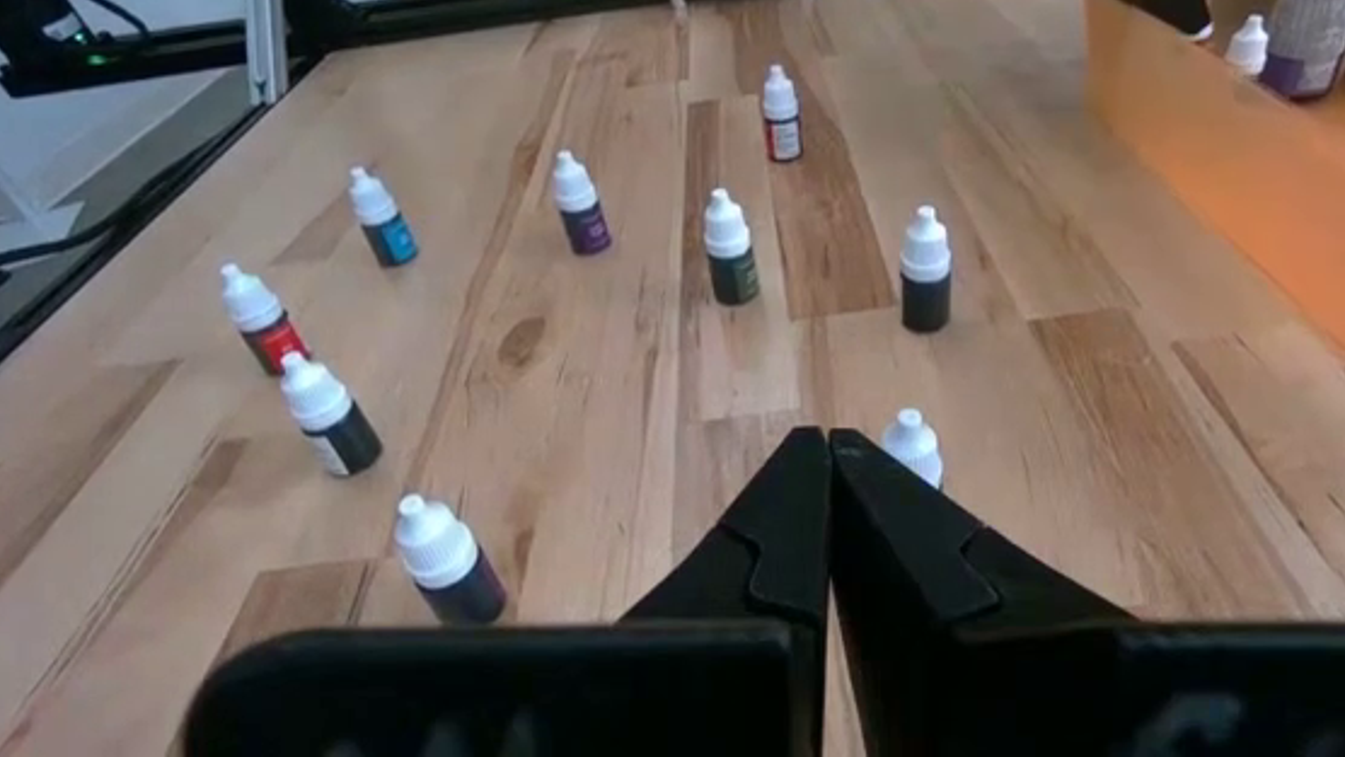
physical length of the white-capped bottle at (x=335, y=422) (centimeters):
4.7
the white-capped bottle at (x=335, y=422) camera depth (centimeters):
26.2
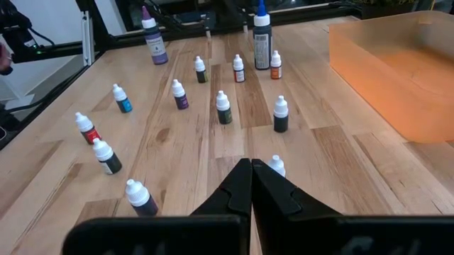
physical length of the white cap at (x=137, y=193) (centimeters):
2.4
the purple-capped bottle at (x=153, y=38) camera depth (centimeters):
50.7
